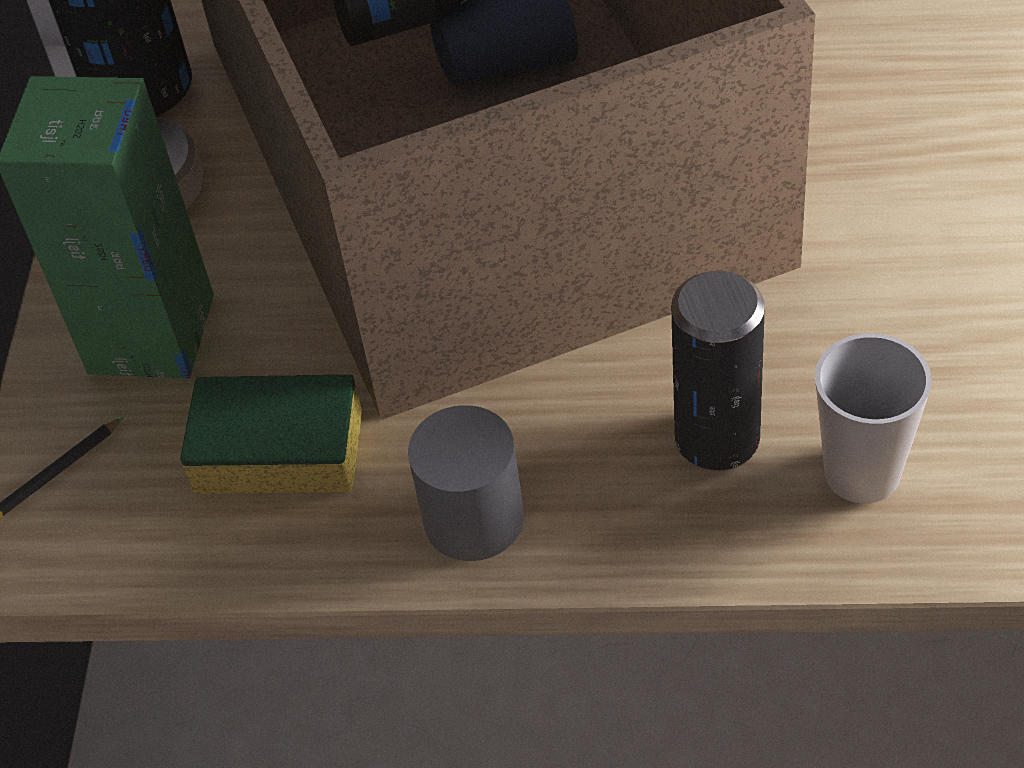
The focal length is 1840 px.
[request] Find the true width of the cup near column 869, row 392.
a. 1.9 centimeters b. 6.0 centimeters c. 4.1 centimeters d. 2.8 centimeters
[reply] b. 6.0 centimeters
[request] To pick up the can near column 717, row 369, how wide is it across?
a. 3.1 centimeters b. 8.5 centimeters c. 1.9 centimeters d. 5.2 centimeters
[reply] d. 5.2 centimeters
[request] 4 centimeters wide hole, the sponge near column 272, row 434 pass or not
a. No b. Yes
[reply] a. No
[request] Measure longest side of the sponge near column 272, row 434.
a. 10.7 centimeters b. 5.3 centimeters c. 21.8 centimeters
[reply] a. 10.7 centimeters
